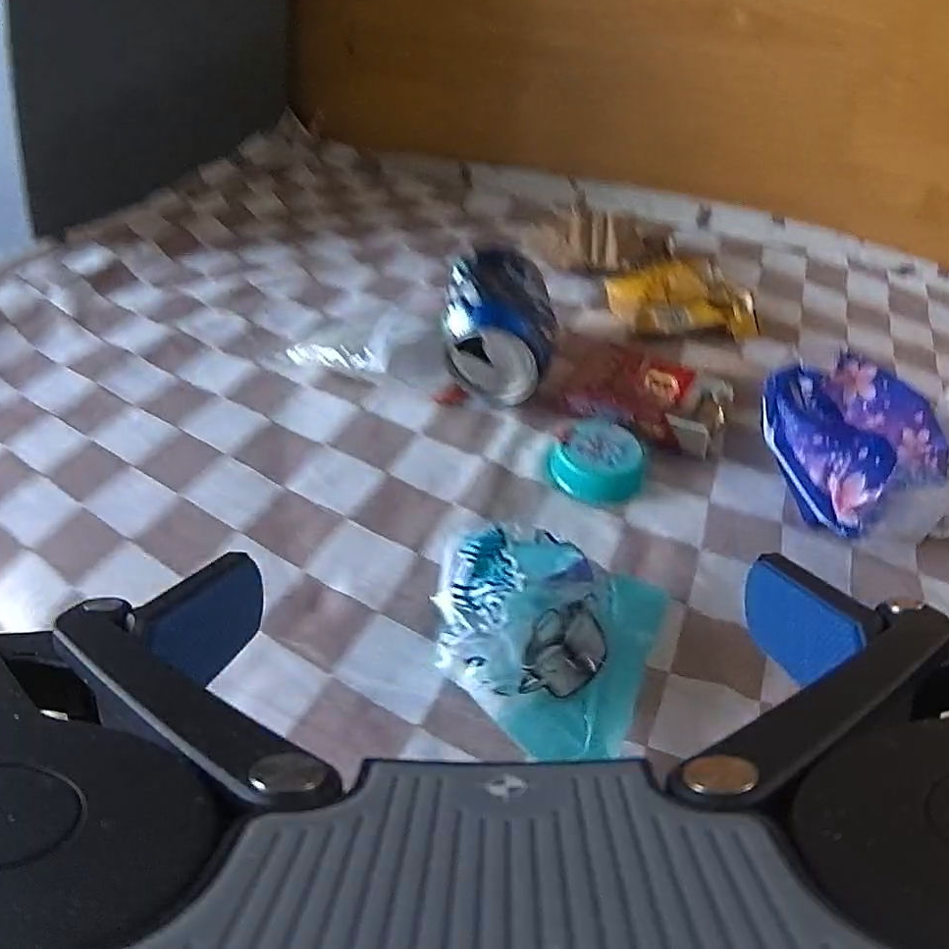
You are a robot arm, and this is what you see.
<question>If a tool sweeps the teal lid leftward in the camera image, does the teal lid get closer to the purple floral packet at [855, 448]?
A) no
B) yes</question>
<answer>A)</answer>
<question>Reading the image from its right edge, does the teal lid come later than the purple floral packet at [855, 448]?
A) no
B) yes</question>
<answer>B)</answer>
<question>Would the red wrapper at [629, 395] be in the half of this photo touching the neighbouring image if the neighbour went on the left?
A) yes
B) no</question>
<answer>B)</answer>
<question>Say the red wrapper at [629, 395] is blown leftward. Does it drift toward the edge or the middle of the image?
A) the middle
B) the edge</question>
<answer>A)</answer>
